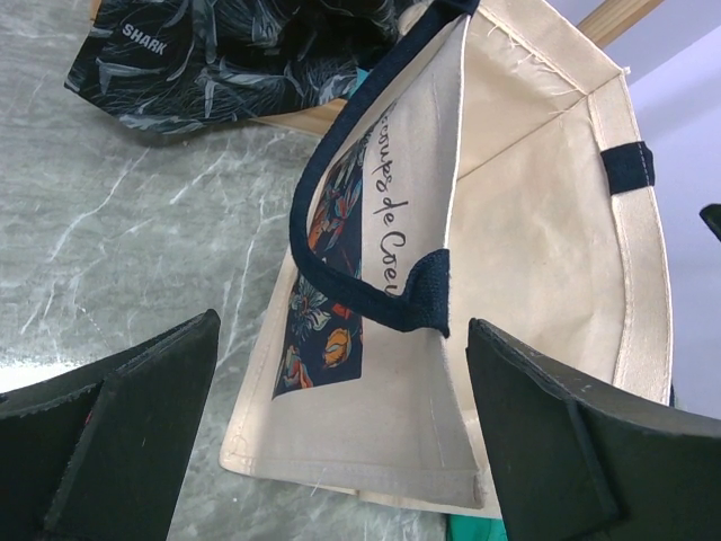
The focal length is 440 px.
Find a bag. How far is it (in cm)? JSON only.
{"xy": [477, 185], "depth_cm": 44.6}
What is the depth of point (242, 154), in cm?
44.4
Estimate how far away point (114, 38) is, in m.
0.27
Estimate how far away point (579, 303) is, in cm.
32.1
